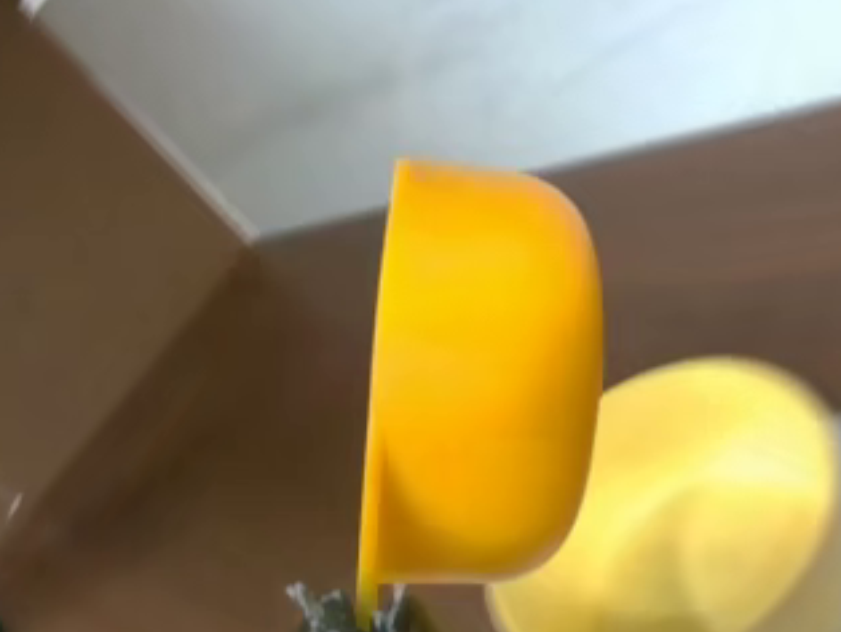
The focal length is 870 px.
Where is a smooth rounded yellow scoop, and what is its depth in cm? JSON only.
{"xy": [486, 362], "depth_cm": 9.4}
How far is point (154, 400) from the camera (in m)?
0.912
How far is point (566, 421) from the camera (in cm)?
9.6
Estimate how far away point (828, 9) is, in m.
0.480
